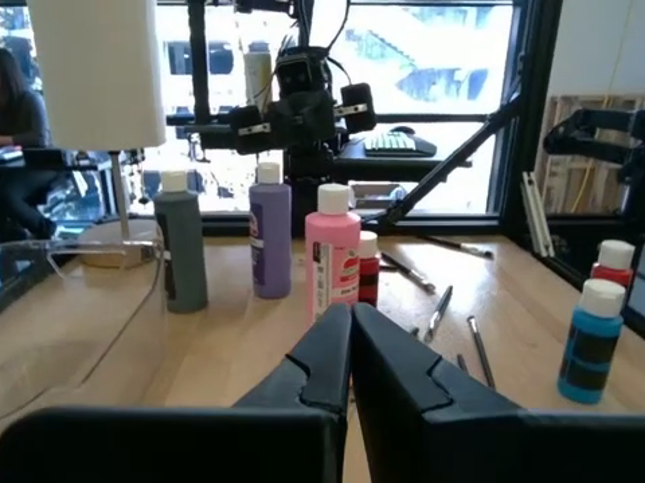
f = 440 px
Which way along the image's horizontal axis does the pink bottle at 333,226 need to go to meet the grey bottle at 175,201? Reply with left or right.
left

Judging by the camera view, is the purple bottle at 270,192 within 100 centimeters of the gripper's fingertips, straight-line?
yes

